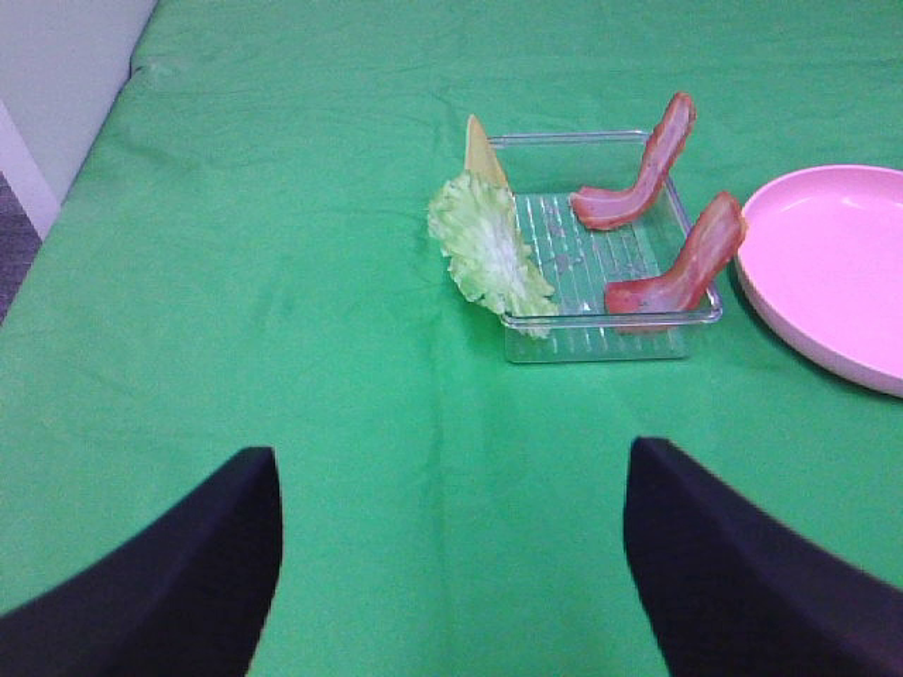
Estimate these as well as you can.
fingers to the lettuce how far
Use metres. No need to be exact.

Approximately 0.31 m

